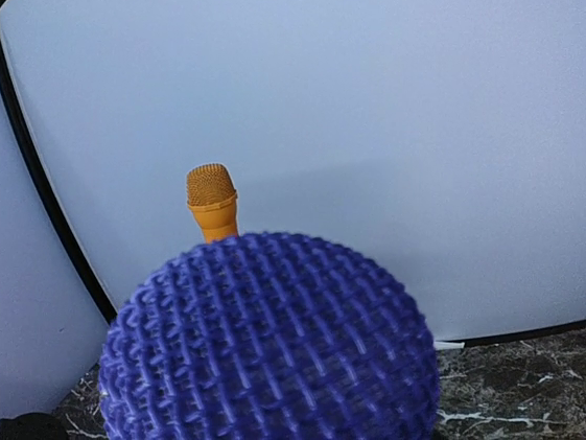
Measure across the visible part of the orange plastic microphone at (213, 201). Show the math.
True size ≈ 4.6 cm
Opposite edges: (189, 208), (236, 195)
Apparent size = √((236 − 189)² + (208 − 195)²) = 49 px
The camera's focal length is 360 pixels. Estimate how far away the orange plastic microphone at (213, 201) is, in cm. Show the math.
Distance = focal length × true size / apparent size = 360 × 4.6 / 49 = 33.8 cm
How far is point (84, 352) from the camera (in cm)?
80.9
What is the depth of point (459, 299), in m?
0.54
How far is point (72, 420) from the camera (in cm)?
59.2
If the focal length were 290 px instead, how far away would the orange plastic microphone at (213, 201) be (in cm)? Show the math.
Distance = focal length × true size / apparent size = 290 × 4.6 / 49 = 27.2 cm
